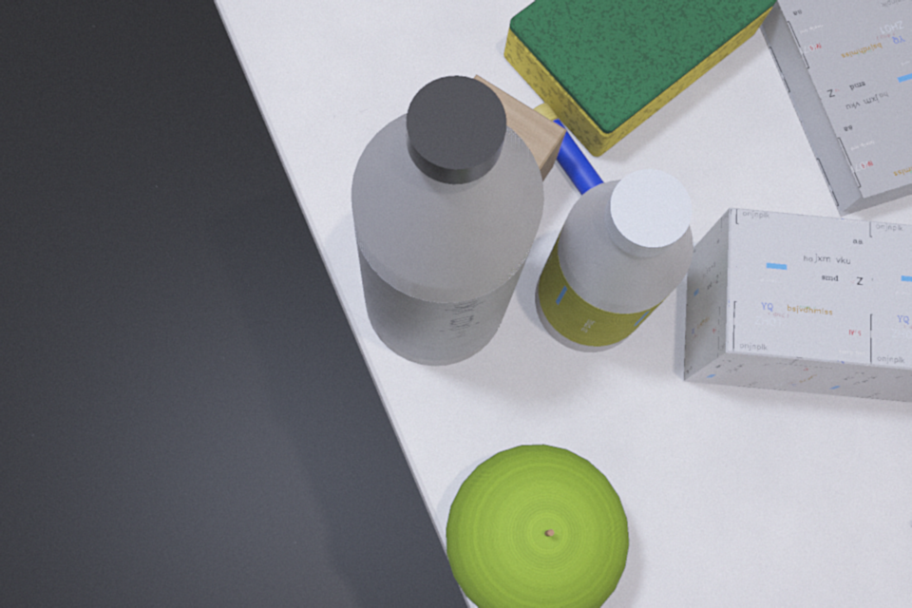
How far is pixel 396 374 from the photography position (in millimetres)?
521

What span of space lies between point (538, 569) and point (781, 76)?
0.29 meters

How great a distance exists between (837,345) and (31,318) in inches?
45.36

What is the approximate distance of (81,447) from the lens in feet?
4.41

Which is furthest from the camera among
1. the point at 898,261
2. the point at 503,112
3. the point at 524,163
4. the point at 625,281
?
the point at 898,261

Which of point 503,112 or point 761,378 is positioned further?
point 761,378

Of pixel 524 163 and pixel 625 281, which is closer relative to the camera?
pixel 524 163

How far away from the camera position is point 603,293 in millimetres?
432

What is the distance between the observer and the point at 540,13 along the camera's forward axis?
1.733 feet

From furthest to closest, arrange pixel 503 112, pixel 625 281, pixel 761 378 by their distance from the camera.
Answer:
pixel 761 378 > pixel 625 281 > pixel 503 112

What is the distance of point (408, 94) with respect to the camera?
0.56 meters

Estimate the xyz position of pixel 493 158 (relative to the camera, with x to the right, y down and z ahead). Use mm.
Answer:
(11, -43, 326)

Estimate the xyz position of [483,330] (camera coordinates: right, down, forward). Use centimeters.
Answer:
(1.2, 1.1, 47.1)

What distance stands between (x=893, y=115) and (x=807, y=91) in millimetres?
43

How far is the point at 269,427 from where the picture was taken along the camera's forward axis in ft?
4.46

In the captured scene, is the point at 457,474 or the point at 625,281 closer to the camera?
the point at 625,281

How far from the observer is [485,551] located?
439 mm

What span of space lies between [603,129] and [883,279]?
143 mm

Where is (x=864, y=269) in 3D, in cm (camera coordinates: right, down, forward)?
(17.5, -1.5, 46.8)

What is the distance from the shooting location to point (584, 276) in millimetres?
432

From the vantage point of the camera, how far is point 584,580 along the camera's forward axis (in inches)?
17.23

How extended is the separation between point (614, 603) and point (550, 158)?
0.679ft

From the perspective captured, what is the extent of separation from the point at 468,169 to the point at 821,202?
0.958 feet
